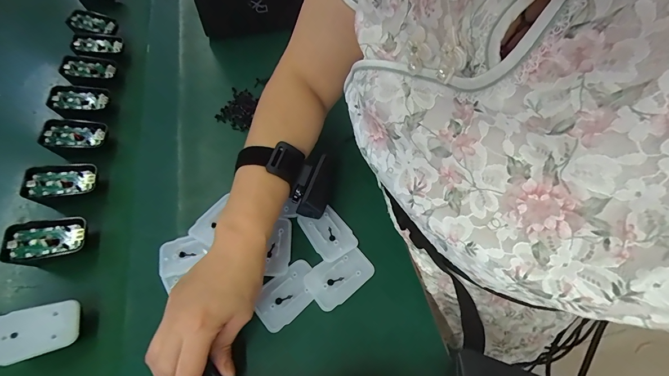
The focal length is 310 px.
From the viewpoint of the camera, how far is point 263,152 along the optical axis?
309mm

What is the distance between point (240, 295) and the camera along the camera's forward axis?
258 mm

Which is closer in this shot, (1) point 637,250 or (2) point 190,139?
(1) point 637,250

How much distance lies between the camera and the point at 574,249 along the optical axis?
0.155 m

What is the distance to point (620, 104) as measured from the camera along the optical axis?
0.425 feet

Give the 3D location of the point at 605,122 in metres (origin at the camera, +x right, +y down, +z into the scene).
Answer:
(0.116, -0.028, 0.134)

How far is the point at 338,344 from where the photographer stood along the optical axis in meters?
0.305

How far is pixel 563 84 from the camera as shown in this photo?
0.457 ft

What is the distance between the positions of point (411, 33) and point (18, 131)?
0.836 metres

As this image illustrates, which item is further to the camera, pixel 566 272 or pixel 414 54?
pixel 414 54

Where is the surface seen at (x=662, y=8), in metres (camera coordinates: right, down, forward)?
(0.121, -0.066, 0.116)

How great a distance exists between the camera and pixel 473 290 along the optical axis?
325mm

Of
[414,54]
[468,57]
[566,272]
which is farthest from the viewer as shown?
[414,54]

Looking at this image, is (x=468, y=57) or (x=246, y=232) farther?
(x=246, y=232)

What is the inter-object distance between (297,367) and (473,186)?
23.1 centimetres

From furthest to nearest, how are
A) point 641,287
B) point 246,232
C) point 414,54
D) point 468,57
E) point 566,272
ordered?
1. point 246,232
2. point 414,54
3. point 468,57
4. point 566,272
5. point 641,287

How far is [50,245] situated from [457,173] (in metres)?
0.405

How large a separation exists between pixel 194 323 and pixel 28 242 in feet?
0.771

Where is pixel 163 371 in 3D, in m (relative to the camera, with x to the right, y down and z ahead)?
(-0.128, 0.137, 0.235)

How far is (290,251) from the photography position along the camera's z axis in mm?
344

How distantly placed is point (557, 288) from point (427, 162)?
3.92 inches

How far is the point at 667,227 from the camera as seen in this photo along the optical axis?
12.9cm
